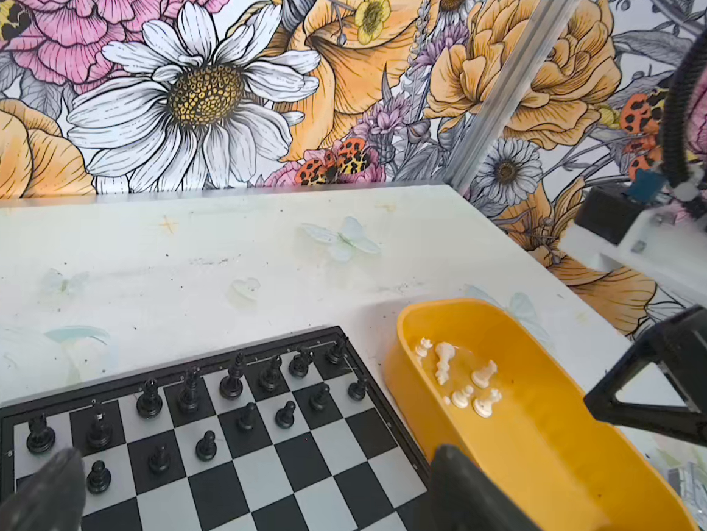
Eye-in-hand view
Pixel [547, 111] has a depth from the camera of 79.9 centimeters.
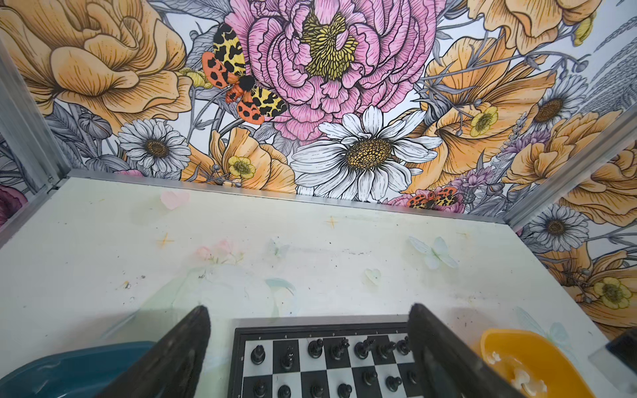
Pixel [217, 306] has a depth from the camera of 33.9 centimeters.
